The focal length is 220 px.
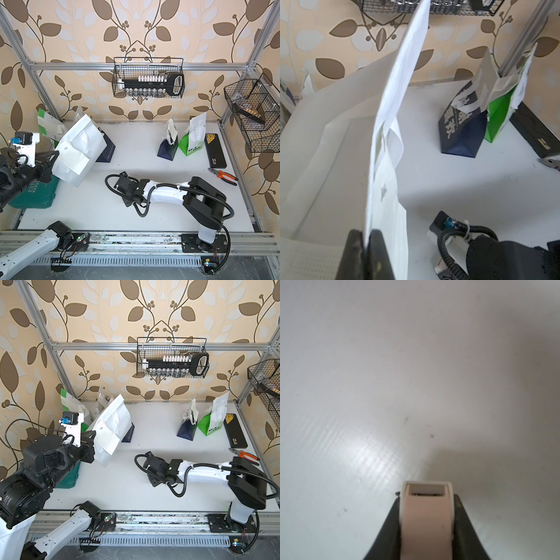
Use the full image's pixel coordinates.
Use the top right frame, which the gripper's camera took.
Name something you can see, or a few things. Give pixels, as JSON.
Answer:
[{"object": "cream receipt", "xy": [387, 193]}, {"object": "plain white bag", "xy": [317, 159]}]

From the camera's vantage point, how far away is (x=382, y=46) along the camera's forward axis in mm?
700

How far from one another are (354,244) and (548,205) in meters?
0.713

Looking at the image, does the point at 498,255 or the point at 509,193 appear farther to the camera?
the point at 509,193

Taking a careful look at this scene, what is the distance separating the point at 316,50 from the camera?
1.963ft

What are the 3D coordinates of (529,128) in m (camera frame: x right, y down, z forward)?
(0.339, -0.042, 0.831)

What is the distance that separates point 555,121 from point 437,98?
444 millimetres

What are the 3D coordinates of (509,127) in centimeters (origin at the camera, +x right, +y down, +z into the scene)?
(28.7, -4.5, 84.5)

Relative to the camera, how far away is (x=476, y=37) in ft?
2.816

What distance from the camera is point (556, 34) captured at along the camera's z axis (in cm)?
89.2

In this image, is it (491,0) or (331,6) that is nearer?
(331,6)

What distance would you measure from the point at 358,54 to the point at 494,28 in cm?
51.3

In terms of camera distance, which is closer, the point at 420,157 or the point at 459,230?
the point at 459,230

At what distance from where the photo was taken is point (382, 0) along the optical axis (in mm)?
458

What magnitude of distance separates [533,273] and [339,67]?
0.654 meters

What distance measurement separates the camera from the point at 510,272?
0.892 feet

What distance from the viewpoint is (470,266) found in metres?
0.308

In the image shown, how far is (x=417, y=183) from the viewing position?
2.005ft
